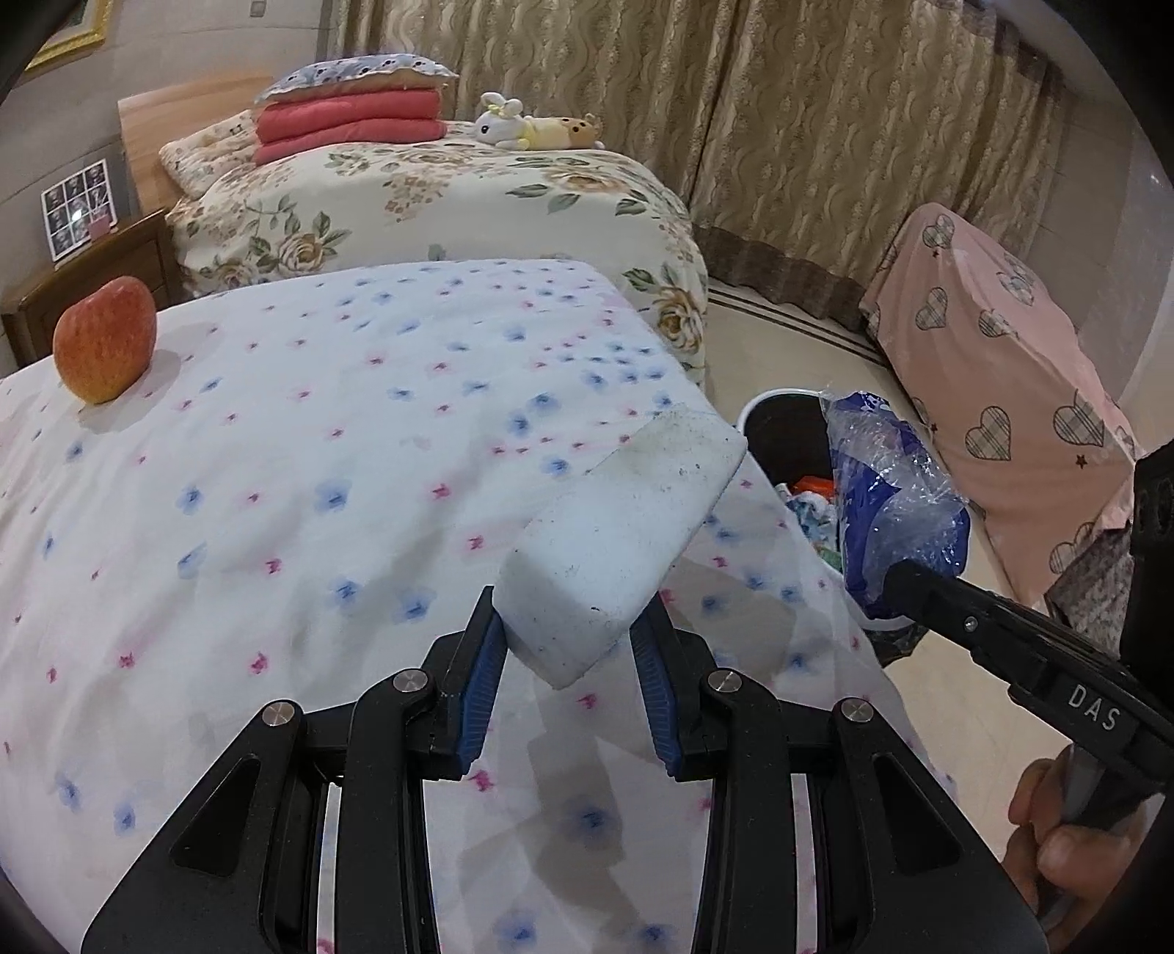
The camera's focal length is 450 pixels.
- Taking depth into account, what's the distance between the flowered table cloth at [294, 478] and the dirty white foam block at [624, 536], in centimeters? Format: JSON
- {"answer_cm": 16}
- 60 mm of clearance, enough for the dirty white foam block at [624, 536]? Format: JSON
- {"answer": true}
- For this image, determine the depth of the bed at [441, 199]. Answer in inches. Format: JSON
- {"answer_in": 30}
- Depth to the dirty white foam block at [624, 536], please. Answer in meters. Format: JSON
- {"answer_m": 0.09}
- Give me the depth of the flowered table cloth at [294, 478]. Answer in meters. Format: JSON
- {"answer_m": 0.18}
